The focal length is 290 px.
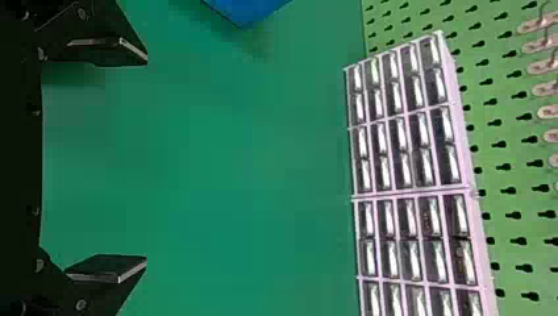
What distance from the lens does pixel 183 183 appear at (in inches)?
12.70

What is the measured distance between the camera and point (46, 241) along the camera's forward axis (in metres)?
0.221

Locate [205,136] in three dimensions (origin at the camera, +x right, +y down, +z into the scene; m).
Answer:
(-0.093, -0.031, 0.357)

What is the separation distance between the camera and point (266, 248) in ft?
1.347

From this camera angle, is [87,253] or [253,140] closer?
[87,253]

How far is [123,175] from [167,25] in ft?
0.620

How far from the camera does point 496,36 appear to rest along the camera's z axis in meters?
0.642

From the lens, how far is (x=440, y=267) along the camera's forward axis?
497 millimetres

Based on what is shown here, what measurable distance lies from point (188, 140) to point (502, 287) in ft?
2.135

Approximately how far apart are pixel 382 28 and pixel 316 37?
0.329 meters

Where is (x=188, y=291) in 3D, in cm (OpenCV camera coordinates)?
(-9.9, 14.2, 30.7)

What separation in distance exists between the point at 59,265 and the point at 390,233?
1.717ft

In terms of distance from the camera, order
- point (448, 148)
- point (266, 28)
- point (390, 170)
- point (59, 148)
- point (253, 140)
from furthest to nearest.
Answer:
point (390, 170) → point (448, 148) → point (266, 28) → point (253, 140) → point (59, 148)

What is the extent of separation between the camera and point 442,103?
0.546m

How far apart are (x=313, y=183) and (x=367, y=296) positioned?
0.855ft

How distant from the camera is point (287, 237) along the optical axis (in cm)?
45.1

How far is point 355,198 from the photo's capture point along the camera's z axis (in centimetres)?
62.6

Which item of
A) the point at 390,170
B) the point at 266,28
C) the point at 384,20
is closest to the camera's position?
the point at 266,28

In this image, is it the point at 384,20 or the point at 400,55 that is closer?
the point at 400,55

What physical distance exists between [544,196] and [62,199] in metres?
0.753

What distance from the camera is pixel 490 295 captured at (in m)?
0.505

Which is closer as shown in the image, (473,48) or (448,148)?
(448,148)

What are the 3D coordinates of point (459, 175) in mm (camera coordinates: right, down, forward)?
(322, 27, 506)
